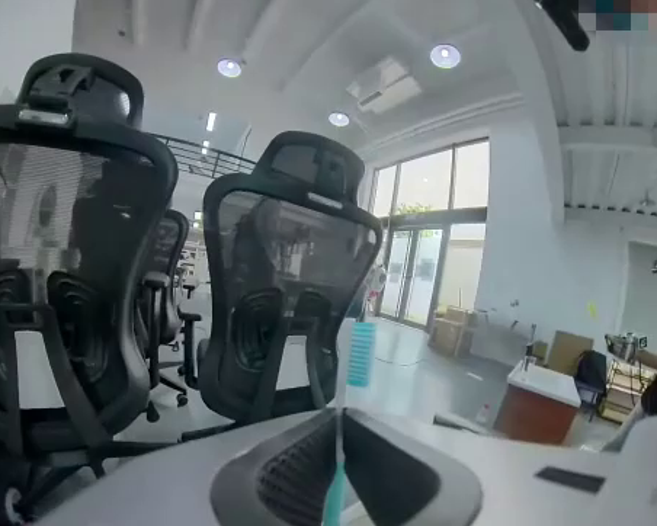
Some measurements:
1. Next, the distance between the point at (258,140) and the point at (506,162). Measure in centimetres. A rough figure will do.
approx 552 centimetres
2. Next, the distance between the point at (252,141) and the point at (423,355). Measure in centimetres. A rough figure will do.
approx 604 centimetres
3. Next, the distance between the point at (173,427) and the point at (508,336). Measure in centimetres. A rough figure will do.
approx 402 centimetres
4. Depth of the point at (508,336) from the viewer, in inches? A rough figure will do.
It's about 104 inches away.
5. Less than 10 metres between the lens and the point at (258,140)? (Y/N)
Y
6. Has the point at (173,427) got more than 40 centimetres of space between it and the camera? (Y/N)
Y
